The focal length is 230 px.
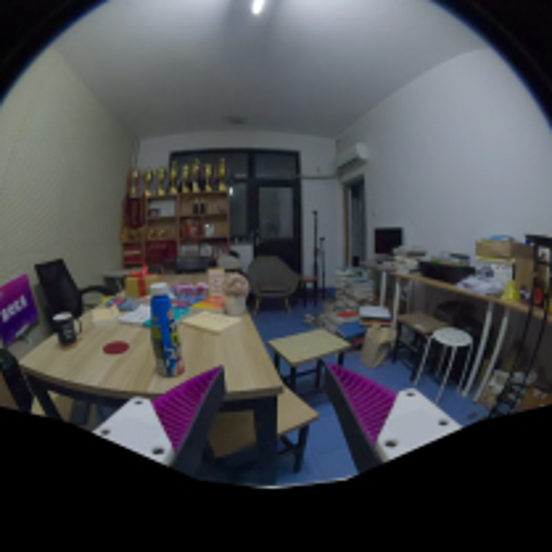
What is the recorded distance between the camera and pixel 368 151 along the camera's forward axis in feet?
9.49

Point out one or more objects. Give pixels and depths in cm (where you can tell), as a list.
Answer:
- wooden bench [297,405]
- blue bottle [165,331]: 44.7 cm
- monitor [389,244]
- purple sign [14,310]
- dark cup [64,328]
- wooden table [122,360]: 49.8 cm

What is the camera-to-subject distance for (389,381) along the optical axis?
1.53 m

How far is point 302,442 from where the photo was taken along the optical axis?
80.6 cm

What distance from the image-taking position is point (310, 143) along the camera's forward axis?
3851mm

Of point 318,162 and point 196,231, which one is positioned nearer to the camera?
point 196,231

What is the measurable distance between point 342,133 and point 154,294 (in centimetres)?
439.7

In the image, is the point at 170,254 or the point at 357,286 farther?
the point at 170,254

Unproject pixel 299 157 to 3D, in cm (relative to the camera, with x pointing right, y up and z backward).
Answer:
(44.1, 218.9, -384.1)

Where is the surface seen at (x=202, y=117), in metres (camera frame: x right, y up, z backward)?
(-1.145, 2.483, -2.831)

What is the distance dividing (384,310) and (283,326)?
4.075 ft

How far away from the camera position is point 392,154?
235.3 centimetres

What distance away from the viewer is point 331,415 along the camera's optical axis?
1.24 m

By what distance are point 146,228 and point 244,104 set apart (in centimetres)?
243.0

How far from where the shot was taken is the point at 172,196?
3.27 meters

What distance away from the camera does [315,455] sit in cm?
91.9

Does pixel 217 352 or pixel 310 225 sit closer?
pixel 217 352

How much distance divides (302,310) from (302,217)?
5.538ft
